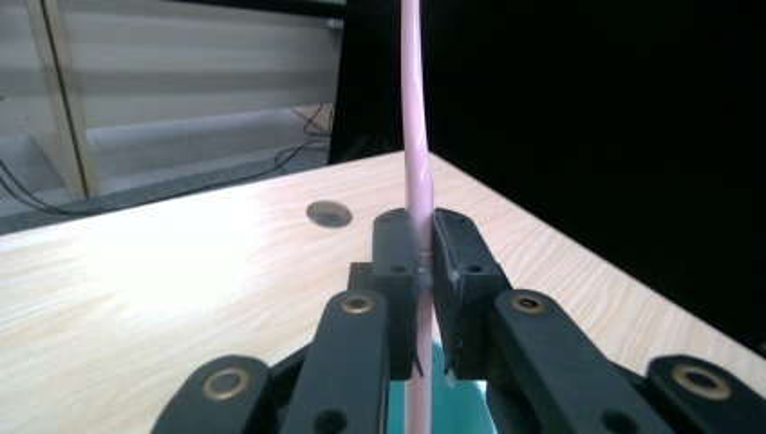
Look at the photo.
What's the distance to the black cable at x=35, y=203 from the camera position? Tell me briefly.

Close to 45.4 inches.

